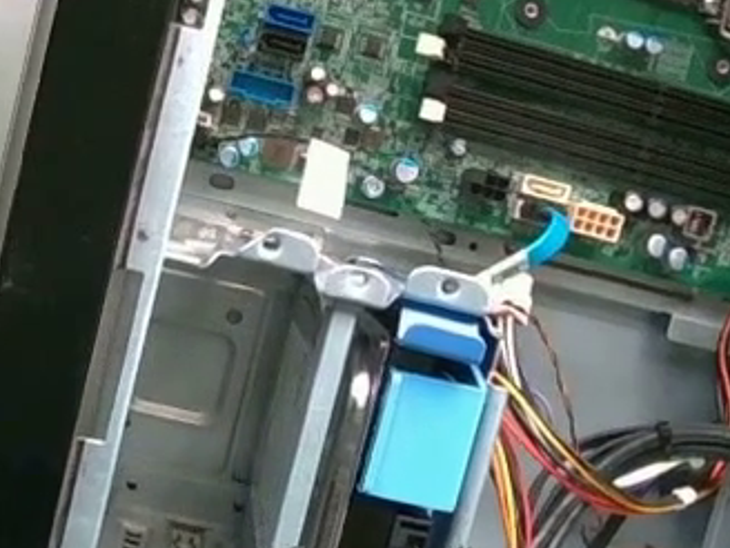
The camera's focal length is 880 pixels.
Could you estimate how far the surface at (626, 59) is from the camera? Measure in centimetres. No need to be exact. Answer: around 33 cm
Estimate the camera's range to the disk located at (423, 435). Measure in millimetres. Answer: around 181 mm
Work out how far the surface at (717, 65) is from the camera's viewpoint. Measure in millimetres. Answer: around 332 mm
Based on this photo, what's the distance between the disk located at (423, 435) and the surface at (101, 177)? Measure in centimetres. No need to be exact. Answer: around 8 cm
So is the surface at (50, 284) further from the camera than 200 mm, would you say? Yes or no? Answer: no
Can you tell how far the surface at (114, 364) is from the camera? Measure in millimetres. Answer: around 158 mm
